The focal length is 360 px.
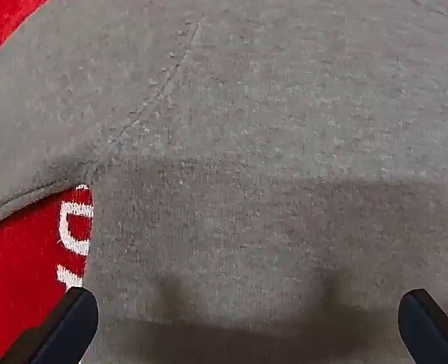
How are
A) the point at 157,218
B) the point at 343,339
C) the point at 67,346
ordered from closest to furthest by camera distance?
1. the point at 67,346
2. the point at 343,339
3. the point at 157,218

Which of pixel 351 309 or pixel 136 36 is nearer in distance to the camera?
pixel 351 309

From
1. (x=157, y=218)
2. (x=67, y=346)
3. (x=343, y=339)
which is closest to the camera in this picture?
(x=67, y=346)

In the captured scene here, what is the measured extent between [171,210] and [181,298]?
0.044 m

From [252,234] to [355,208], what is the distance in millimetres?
52

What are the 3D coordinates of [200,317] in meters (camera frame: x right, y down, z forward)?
(-0.012, 0.067, 0.169)

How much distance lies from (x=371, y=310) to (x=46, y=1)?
0.297 meters

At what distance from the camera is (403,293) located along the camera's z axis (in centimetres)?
15.7

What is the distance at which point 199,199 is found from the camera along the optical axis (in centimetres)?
17.9

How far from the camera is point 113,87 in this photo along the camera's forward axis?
0.635ft

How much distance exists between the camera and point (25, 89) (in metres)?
0.214

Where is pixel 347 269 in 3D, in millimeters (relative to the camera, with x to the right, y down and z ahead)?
(59, 42, 163)

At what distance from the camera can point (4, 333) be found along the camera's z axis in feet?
0.654

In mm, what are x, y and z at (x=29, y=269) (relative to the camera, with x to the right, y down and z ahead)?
(-122, 54, 199)

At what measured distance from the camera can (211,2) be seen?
199 mm

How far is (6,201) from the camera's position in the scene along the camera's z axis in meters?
0.204

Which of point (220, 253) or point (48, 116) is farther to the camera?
point (48, 116)

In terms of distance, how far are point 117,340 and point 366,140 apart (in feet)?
0.545

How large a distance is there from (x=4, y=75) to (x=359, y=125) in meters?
0.241

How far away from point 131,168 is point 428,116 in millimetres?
161

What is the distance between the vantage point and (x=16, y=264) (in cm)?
20.2

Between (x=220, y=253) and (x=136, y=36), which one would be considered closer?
(x=220, y=253)

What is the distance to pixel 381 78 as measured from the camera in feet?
0.584
